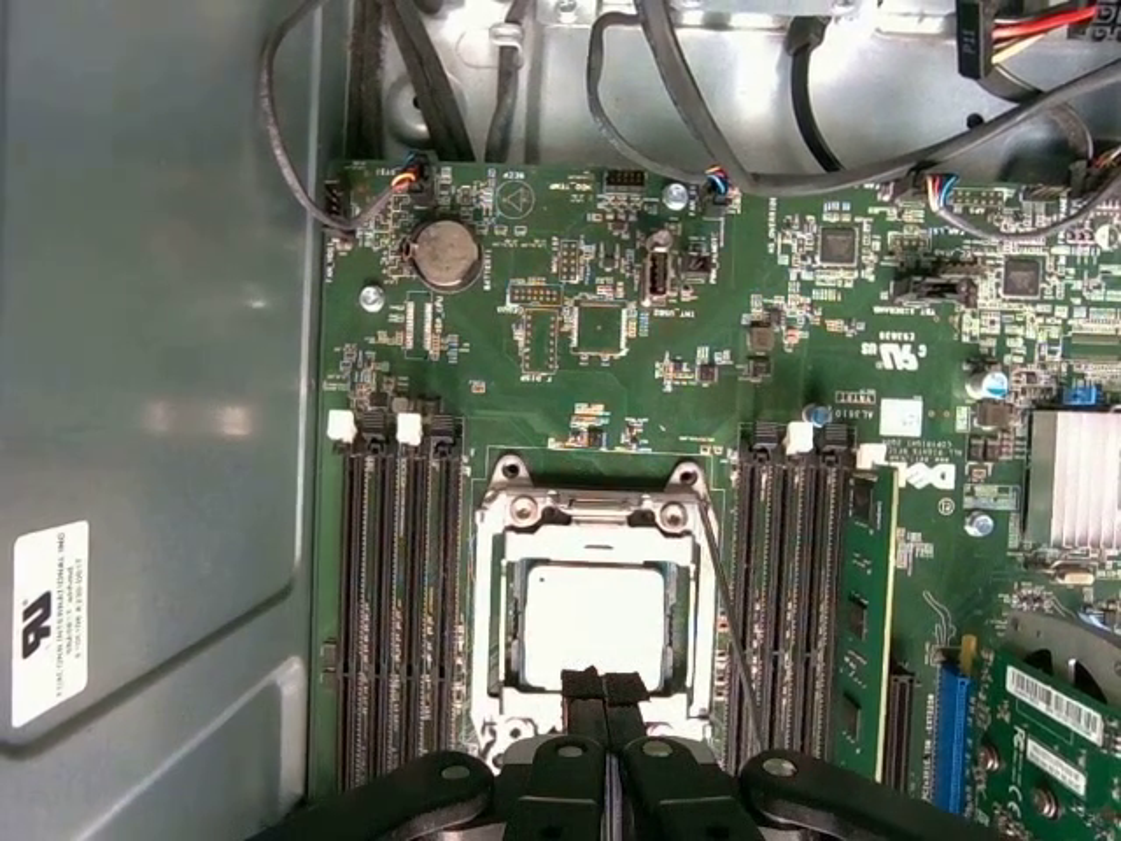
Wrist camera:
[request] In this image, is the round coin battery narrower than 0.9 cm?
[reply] No.
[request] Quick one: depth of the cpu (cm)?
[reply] About 21.2 cm.
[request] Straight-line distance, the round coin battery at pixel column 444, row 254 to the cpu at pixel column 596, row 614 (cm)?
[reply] About 11.9 cm.
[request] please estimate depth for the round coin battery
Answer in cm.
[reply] About 21.2 cm.
